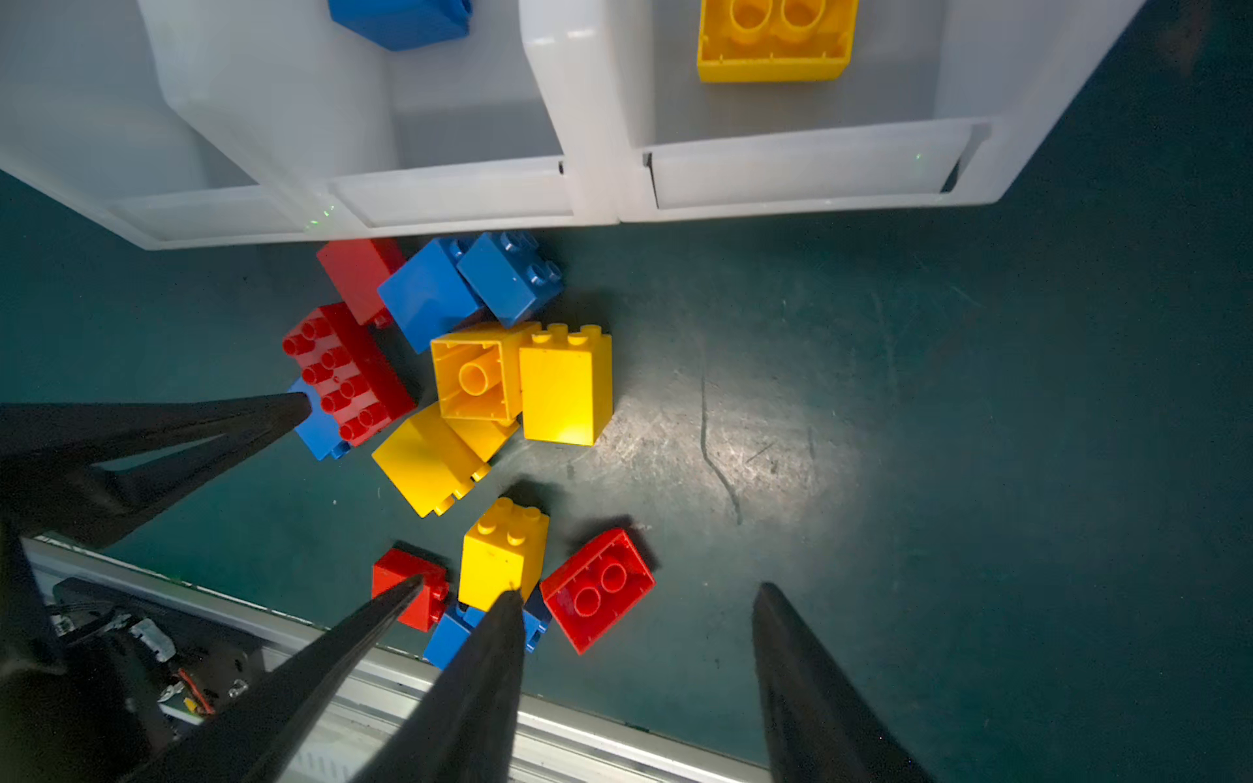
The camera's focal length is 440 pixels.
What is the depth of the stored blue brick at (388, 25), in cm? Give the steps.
True size ≈ 4.6 cm
Opposite edges: (342, 25), (468, 25)
Size in the image = 468 − 342 = 126 px
Depth = focal length × true size ÷ size in the image = 440 × 4.6 ÷ 126 = 16.1 cm
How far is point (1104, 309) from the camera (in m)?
0.160
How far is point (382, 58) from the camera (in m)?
0.190
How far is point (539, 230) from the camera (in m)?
0.200
